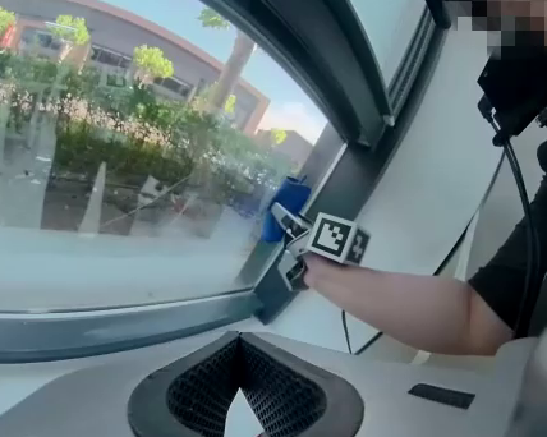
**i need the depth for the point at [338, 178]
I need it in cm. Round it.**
About 55 cm

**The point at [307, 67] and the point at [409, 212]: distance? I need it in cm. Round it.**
About 41 cm

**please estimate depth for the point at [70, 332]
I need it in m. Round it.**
About 0.20 m

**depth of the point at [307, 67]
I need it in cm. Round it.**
About 29 cm

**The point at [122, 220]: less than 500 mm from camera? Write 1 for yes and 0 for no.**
1

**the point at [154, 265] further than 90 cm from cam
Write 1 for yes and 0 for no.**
0

